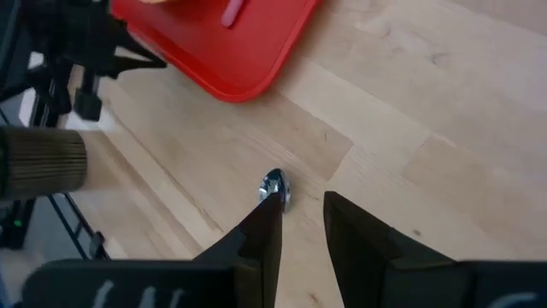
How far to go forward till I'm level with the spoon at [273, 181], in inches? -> 6.9
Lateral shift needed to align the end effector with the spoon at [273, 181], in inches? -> left by 0.4
